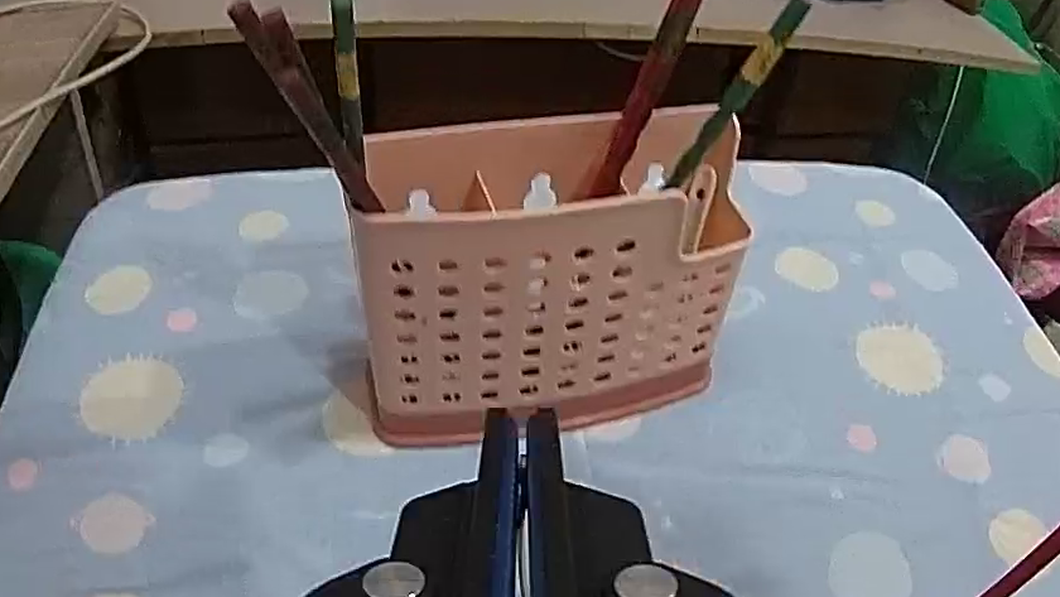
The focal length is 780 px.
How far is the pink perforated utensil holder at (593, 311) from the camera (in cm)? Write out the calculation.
Real size ≈ 17.8 cm
Opposite edges: (360, 294), (743, 254)
Apparent size = √((743 - 360)² + (294 - 254)²) = 385 px
Distance = focal length × real size / apparent size = 780 × 17.8 / 385 = 36.1 cm
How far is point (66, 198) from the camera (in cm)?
72.0
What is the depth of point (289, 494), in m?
0.353
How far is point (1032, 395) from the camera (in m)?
0.420
